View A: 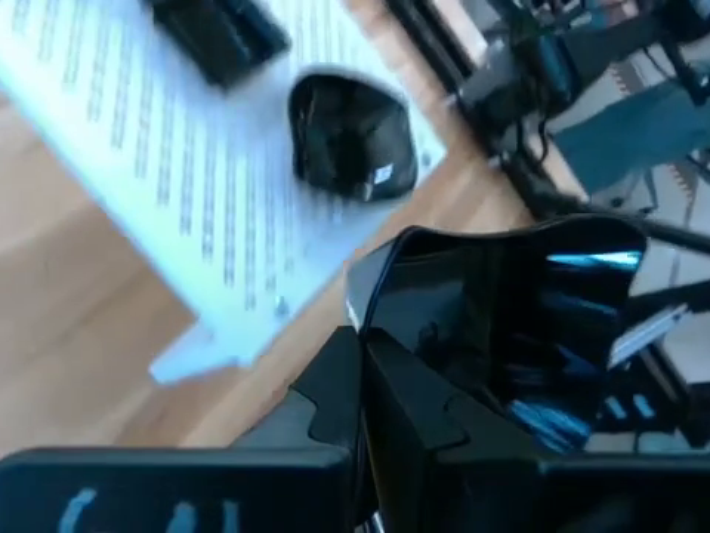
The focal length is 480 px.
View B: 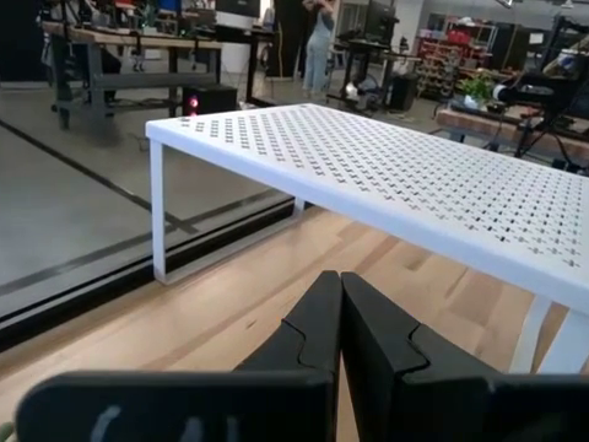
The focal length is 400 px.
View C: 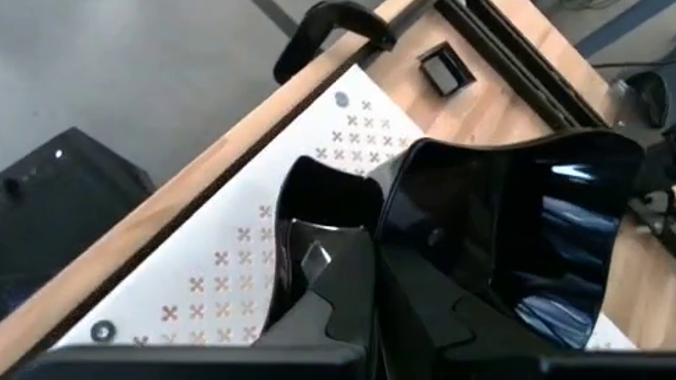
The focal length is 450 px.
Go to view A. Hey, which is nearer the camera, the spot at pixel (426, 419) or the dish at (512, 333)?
spot at pixel (426, 419)
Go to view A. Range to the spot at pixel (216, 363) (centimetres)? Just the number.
25.4
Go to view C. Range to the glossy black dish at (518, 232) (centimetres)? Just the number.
13.8
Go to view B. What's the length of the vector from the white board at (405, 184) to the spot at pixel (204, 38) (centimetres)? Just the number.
378.3
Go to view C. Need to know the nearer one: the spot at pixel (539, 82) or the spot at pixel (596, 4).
spot at pixel (539, 82)
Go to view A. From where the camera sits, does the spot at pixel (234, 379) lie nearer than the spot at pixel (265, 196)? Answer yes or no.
no
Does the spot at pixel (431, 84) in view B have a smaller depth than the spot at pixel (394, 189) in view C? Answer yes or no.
no
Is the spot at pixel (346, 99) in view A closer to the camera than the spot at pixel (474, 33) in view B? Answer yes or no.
yes
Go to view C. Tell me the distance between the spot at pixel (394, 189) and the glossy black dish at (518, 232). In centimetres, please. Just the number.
4.7
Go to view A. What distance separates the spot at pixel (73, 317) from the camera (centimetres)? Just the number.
31.4
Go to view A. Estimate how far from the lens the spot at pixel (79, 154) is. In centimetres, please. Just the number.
20.2
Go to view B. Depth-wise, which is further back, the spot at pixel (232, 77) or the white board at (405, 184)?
spot at pixel (232, 77)
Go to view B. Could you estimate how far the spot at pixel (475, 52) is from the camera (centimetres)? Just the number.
456.2
